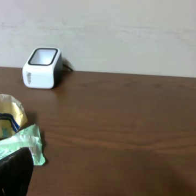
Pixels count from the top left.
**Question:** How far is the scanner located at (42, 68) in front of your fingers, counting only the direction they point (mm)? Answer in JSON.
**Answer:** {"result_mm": 391}

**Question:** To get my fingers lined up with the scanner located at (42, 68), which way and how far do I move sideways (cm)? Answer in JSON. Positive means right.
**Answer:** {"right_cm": -20.8}

